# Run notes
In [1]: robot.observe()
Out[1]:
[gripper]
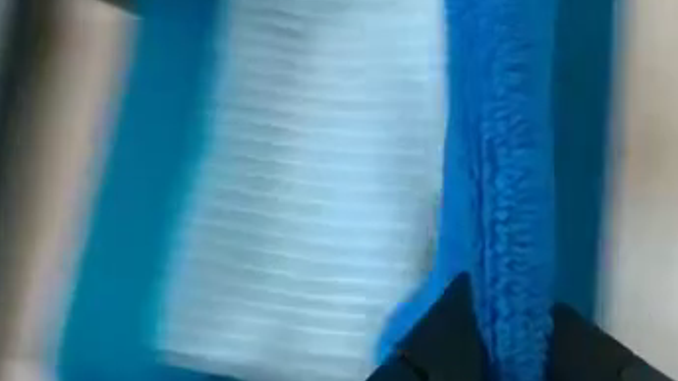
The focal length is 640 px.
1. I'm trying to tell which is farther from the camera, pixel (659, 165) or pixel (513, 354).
Pixel (659, 165)
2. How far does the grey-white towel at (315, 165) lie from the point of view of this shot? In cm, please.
~25.7cm
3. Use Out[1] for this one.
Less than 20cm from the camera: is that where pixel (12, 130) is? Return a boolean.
False
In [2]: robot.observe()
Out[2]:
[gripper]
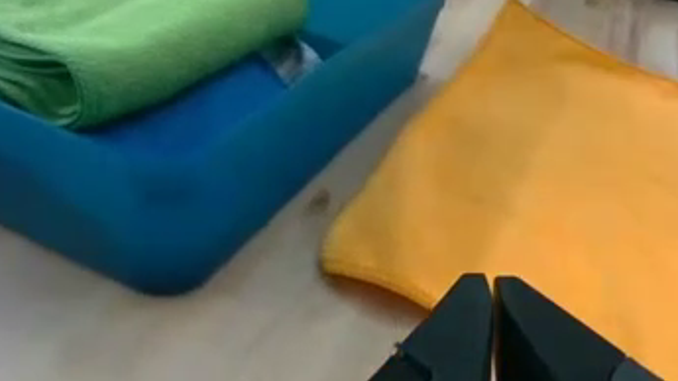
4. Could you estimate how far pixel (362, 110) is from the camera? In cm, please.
~32.5cm
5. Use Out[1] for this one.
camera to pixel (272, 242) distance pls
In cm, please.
~25.4cm
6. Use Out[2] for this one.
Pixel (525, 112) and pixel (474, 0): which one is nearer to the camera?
Pixel (525, 112)
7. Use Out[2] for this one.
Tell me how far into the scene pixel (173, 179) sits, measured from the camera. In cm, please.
~20.5cm
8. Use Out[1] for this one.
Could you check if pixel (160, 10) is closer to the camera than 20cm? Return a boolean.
False
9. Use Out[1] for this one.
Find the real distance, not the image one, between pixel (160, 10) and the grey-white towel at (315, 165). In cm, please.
~8.8cm
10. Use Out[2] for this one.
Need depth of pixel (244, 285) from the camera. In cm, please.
~24.7cm
